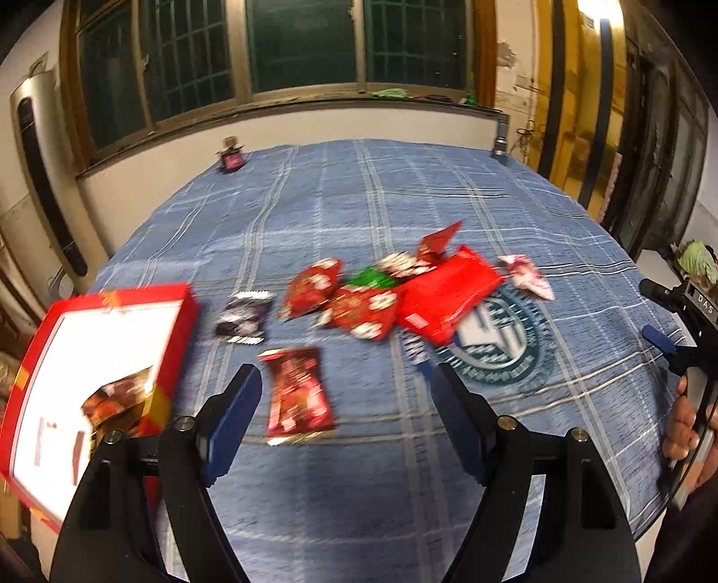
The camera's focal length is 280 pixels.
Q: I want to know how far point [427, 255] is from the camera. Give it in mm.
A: 256 mm.
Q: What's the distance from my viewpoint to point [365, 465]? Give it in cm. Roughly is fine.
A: 15 cm.
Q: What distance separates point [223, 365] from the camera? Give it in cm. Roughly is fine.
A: 21 cm.
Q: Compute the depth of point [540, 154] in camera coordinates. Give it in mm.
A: 1148 mm.
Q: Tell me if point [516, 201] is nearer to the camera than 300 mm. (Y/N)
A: N.
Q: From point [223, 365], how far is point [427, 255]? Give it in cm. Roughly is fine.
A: 21 cm.
